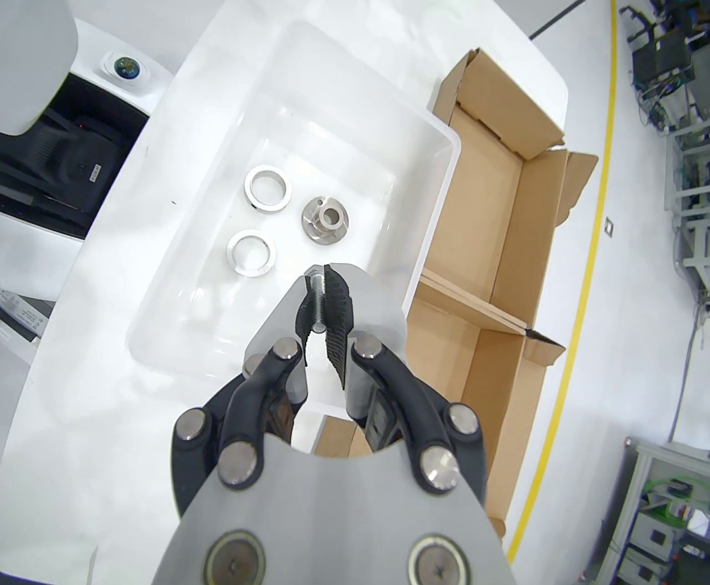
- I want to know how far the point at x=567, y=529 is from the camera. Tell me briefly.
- Roughly 178.7 centimetres from the viewpoint.
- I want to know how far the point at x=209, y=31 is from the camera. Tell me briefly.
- Roughly 25.3 centimetres from the viewpoint.
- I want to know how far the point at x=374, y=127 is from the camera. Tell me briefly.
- Roughly 29.6 centimetres from the viewpoint.
